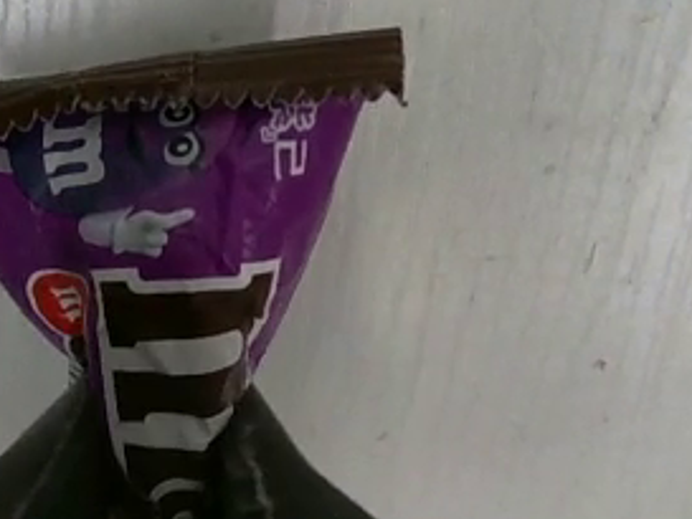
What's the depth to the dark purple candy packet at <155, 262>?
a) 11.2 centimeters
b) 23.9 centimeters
a
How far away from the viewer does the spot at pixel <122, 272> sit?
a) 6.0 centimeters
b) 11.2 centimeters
b
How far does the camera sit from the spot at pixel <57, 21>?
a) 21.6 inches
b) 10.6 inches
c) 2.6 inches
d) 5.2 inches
d
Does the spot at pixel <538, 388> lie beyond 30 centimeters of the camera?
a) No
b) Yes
a
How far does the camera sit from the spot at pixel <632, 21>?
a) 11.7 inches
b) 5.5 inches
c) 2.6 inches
b
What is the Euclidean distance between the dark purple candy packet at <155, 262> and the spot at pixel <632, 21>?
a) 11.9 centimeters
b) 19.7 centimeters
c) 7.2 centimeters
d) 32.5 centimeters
c
